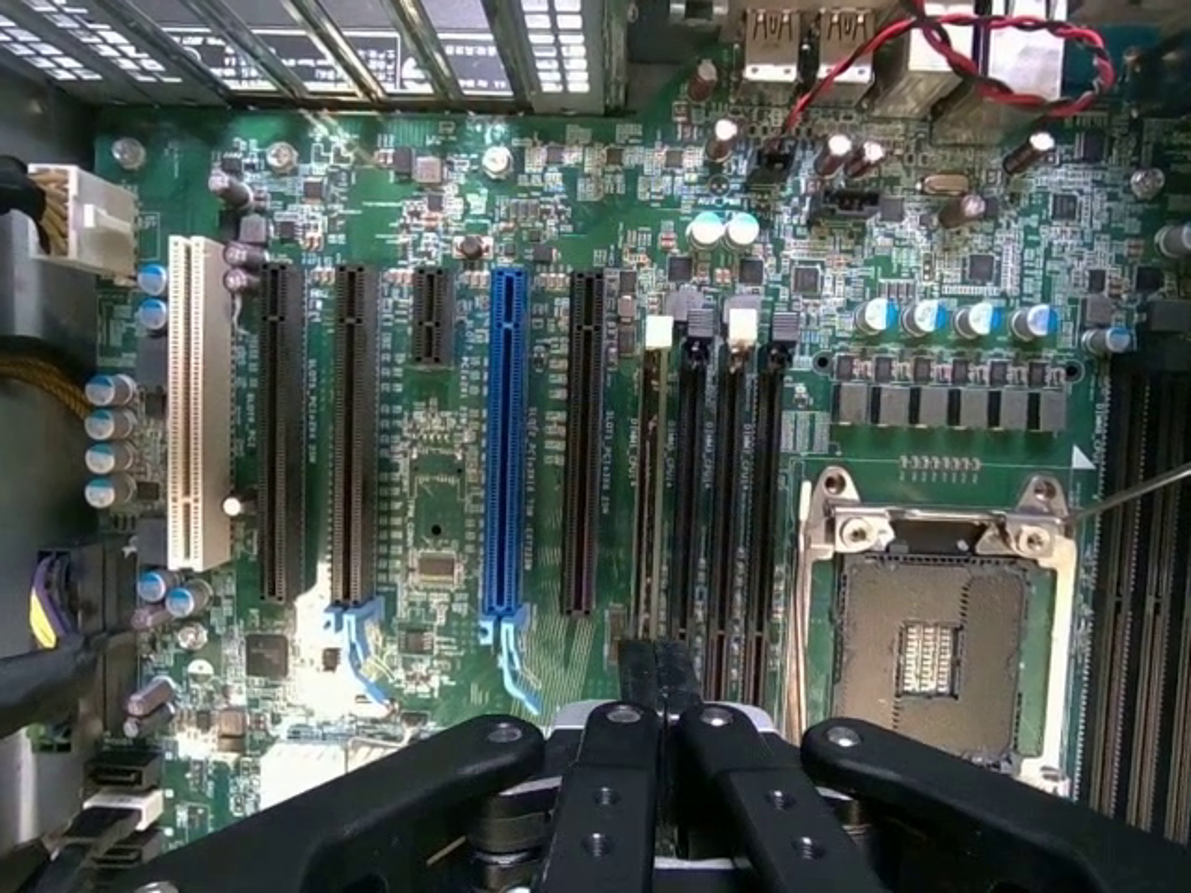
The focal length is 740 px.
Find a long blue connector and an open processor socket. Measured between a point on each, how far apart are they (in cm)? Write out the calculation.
Long blue connector: pixel (501, 449), depth ~ 19.1 cm
Open processor socket: pixel (933, 635), depth ~ 19.6 cm
Gap in the image plane ~ 12.6 cm
Depth gap = 19.6 - 19.1 = 0.5 cm
Total distance = sqrt(gap in the image plane**2 + depth gap**2) = sqrt(12.6**2 + 0.5**2) = 12.6 cm
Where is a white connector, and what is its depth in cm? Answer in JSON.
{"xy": [188, 400], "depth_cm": 18.5}
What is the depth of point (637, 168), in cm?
19.2
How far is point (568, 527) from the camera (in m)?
0.194
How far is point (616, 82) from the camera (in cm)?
18.0
